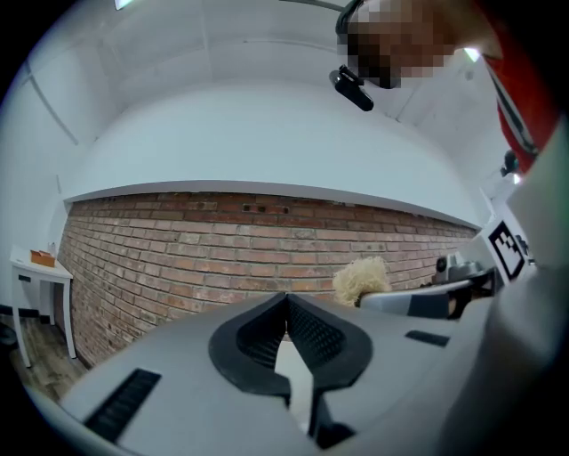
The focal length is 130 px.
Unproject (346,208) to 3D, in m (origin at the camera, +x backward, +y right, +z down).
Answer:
(-0.718, 0.352, -0.107)

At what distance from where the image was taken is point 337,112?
0.915m

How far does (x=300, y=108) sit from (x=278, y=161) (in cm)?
70.2

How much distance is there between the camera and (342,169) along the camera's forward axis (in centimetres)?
63.2

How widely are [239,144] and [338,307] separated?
77.9cm

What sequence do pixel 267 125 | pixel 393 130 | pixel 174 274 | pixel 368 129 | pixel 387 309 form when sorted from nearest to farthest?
pixel 387 309 < pixel 174 274 < pixel 267 125 < pixel 368 129 < pixel 393 130

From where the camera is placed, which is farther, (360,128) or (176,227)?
(360,128)

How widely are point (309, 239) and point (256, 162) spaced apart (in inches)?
17.40

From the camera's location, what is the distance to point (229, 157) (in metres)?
0.584

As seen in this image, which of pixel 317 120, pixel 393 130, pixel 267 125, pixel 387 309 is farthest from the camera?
pixel 393 130

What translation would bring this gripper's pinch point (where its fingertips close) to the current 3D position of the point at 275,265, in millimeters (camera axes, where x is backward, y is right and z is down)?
(-463, -48, 114)

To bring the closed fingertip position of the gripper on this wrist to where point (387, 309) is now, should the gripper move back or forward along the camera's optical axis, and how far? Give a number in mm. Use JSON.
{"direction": "back", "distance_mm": 26}

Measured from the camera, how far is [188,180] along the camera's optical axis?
0.519 m

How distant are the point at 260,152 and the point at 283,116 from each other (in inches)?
17.37

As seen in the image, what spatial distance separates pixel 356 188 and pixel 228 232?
64.8cm

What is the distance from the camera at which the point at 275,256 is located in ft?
1.928

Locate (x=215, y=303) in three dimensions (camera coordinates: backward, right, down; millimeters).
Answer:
(-487, -290, 320)

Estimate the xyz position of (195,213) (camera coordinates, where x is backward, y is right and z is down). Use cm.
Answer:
(-61.6, -45.9, -7.4)

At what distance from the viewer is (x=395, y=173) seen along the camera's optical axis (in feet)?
2.324

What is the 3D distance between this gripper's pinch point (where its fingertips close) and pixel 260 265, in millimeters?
481

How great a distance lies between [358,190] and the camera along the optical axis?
596 mm

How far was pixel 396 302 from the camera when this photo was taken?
3.23 inches

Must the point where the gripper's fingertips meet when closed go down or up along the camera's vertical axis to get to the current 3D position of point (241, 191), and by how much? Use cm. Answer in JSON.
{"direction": "up", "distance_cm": 22.8}

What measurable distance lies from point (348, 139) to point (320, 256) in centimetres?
79.4

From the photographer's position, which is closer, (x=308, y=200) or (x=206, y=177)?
(x=206, y=177)

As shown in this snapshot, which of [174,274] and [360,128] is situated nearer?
[174,274]

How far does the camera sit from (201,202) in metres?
0.639
